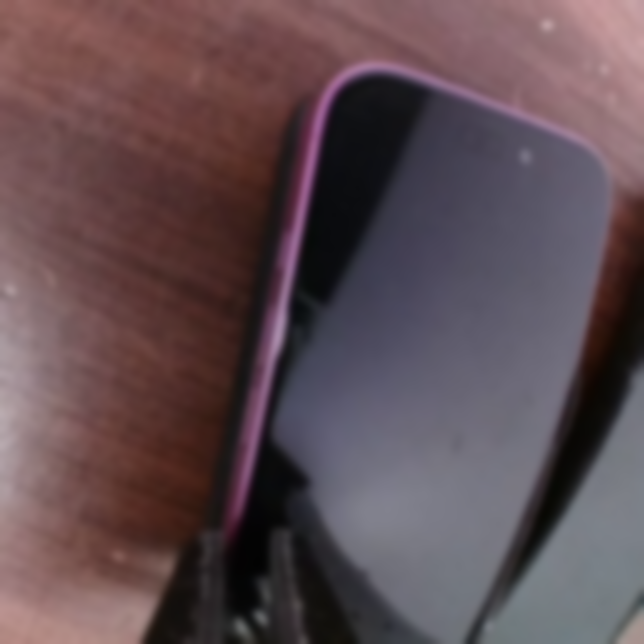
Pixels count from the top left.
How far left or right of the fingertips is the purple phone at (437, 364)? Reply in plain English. For the purple phone at (437, 364): 34 millimetres to the right.
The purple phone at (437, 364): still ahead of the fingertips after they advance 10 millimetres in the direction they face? yes
